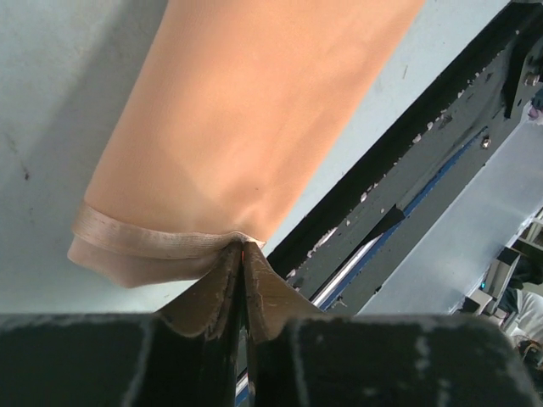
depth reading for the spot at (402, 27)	14.5 cm
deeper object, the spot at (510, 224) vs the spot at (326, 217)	the spot at (510, 224)
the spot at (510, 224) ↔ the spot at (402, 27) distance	57.9 cm
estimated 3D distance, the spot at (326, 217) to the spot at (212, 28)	14.2 cm
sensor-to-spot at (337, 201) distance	21.3 cm
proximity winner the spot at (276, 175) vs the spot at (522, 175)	the spot at (276, 175)
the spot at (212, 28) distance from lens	8.7 cm
